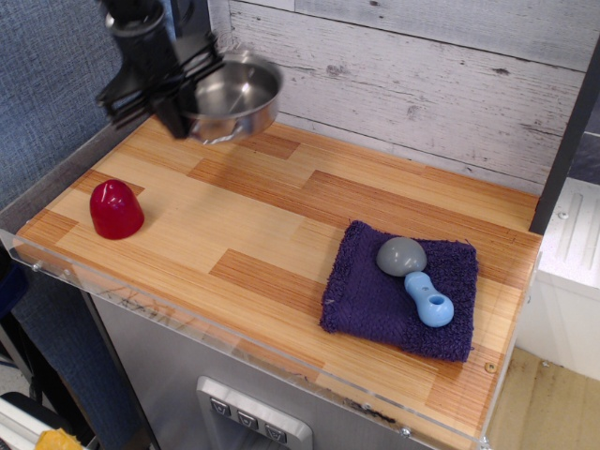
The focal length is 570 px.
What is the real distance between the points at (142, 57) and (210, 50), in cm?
6.4
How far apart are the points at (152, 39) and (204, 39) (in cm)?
5.1
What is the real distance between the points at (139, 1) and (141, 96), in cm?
8.5
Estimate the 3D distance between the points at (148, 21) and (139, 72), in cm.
5.3
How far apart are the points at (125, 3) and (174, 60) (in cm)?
5.9
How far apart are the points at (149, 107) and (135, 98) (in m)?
0.012
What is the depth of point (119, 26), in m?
0.381
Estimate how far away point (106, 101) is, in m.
0.410
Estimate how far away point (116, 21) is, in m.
0.378
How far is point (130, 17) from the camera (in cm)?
37.6
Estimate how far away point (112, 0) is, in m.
0.365
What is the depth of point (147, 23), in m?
0.379
